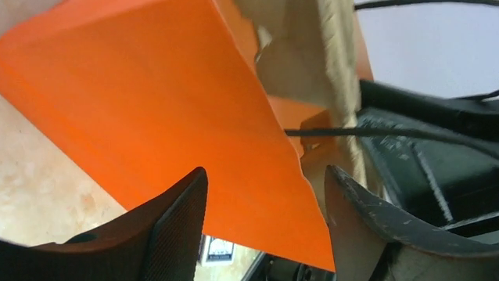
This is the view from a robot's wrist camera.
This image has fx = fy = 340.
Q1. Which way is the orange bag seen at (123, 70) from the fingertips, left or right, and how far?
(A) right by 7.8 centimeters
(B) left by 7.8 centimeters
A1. (B)

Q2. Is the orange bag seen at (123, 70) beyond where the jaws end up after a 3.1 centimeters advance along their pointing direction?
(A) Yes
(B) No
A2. (A)

